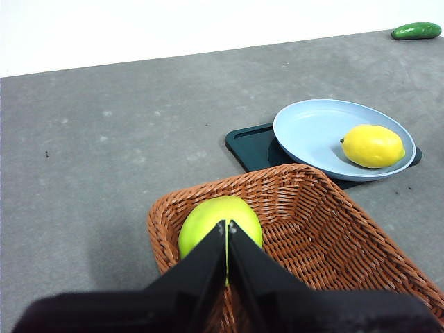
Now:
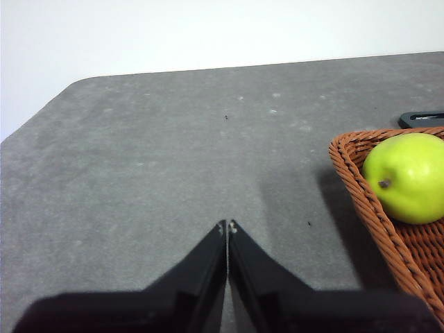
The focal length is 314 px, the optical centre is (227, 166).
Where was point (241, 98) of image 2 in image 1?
[66, 121]
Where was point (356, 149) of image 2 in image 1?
[176, 210]
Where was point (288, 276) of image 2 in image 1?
on the gripper
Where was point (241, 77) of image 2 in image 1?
[66, 87]
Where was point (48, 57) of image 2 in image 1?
out of view
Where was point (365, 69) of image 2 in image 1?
[198, 71]
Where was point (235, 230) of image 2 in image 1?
on the gripper
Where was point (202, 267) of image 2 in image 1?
on the gripper
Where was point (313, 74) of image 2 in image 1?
[148, 80]
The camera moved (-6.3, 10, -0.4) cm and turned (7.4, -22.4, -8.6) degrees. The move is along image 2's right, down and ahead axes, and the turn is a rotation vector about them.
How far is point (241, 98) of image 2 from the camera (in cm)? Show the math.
Same point in image 1: (66, 121)
Lens distortion: small
With the camera's turn undone = (66, 121) rotated by (-7.4, 22.4, 8.6) degrees = (206, 153)
Parallax in y = 153 - 98 = 55 px
Pixels from centre = 153 - 166 = -13 px
Depth = (focal length * move down - pixels from centre * move ahead) / parallax = (314 * 10 - (-13) * (-0.4)) / 55 = (3140 - 5.2) / 55 = 3134.8 / 55 = 57.0 cm
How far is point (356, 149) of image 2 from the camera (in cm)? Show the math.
Same point in image 1: (176, 210)
Lens distortion: small
With the camera's turn undone = (176, 210) rotated by (-7.4, 22.4, 8.6) degrees = (291, 254)
Parallax in y = 254 - 149 = 105 px
Pixels from centre = 254 - 166 = 88 px
Depth = (focal length * move down - pixels from centre * move ahead) / parallax = (314 * 10 - 88 * (-0.4)) / 105 = (3140 - (-35.2)) / 105 = 3175.2 / 105 = 30.2 cm
